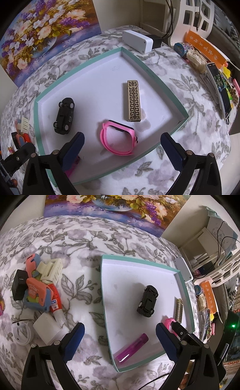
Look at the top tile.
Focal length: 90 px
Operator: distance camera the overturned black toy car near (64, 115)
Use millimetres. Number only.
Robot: 149
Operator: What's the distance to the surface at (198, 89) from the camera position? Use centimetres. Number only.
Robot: 17.9
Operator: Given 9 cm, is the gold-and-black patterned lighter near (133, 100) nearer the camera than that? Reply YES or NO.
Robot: NO.
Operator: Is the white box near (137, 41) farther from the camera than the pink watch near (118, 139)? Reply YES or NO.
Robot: YES.
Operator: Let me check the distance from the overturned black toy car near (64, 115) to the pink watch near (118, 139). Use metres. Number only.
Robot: 0.109
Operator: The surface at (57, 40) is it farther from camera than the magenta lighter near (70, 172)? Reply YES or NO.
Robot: YES.
